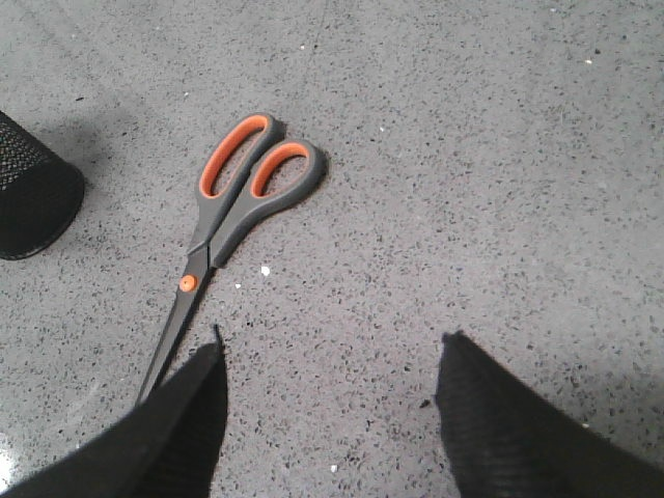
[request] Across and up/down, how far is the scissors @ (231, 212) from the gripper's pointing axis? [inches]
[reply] 2.4 to the left, then 0.8 down
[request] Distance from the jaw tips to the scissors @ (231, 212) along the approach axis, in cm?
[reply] 19.1
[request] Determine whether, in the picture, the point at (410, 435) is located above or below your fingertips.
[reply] below
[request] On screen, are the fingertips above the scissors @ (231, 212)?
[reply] no
